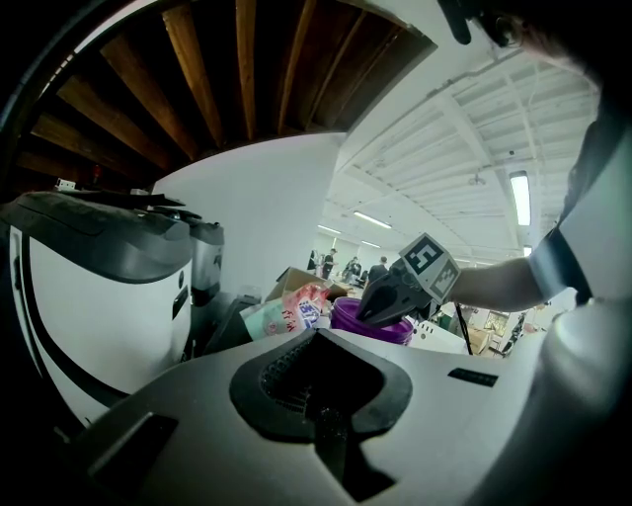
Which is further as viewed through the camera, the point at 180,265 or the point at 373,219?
the point at 373,219

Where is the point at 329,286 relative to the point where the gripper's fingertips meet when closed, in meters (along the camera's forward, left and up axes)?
(0.336, -0.039, -0.041)

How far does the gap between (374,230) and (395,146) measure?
129.22 inches

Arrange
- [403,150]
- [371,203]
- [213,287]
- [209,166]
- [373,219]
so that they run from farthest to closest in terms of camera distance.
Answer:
[373,219] > [371,203] > [403,150] > [209,166] > [213,287]

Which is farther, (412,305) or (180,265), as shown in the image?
(180,265)

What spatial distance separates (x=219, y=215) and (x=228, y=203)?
0.467ft

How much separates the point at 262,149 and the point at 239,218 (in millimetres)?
706

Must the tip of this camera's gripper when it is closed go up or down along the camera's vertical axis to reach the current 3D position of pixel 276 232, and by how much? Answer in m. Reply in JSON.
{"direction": "up", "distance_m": 0.269}

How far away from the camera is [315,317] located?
40.5 cm

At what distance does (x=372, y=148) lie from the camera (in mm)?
1653

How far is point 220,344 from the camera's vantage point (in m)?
0.271

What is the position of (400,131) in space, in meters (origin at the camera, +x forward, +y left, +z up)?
(1.229, -0.949, 1.353)

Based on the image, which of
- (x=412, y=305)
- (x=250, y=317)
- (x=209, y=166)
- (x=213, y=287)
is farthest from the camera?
(x=209, y=166)

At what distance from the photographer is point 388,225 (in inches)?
160.10

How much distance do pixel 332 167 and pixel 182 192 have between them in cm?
153.5

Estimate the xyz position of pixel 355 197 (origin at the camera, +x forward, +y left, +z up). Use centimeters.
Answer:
(314.9, -93.9, 129.3)

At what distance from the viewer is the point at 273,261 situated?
144.8 centimetres

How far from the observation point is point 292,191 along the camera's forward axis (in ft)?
4.605

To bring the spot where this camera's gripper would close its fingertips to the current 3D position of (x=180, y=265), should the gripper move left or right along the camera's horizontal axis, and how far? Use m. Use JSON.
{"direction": "left", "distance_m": 0.377}

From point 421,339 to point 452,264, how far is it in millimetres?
3137

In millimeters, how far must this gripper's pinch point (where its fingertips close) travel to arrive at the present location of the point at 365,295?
195

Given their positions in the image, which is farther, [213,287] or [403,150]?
[403,150]

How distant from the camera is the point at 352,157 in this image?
167.5cm

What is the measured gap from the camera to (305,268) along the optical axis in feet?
5.194

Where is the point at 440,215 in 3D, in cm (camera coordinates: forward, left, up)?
(270.7, -284.6, 87.8)

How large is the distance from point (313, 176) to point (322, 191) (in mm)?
181

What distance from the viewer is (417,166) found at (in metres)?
1.662
